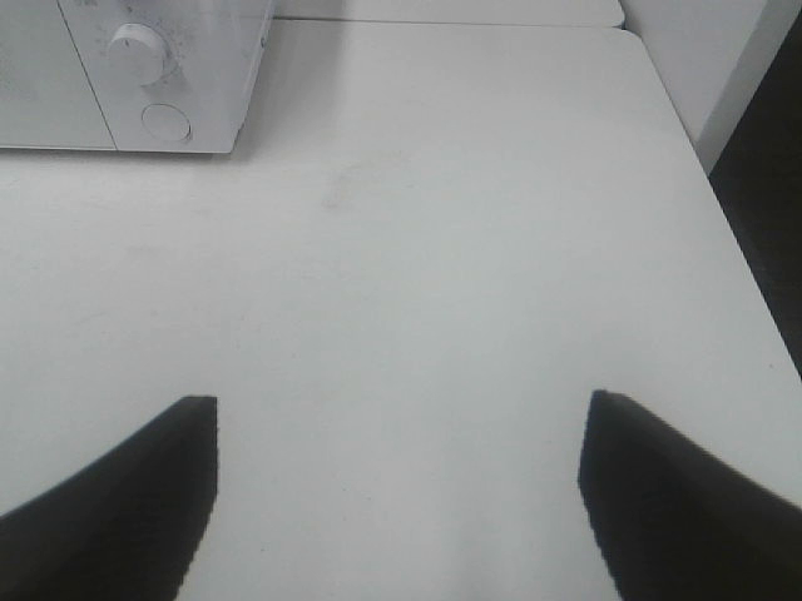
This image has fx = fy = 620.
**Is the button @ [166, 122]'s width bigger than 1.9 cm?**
Yes.

